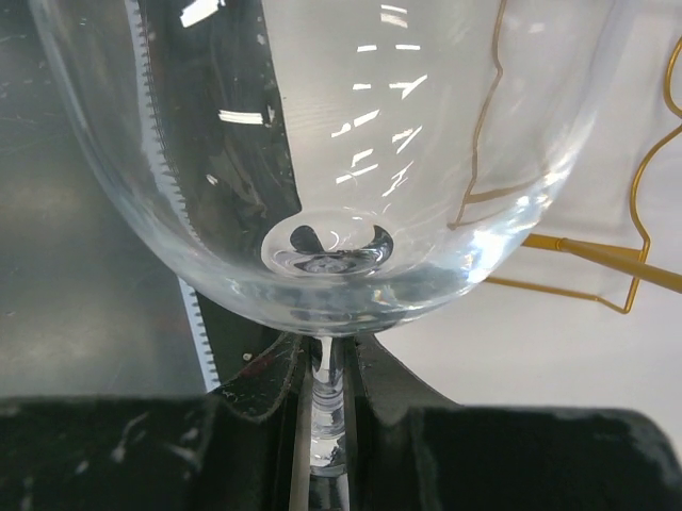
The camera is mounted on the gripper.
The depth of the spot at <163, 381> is 0.44 m.
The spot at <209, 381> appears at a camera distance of 0.44 m.
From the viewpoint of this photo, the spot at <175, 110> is 0.39 m away.
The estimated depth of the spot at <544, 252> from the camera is 0.41 m.
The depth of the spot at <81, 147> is 0.39 m.
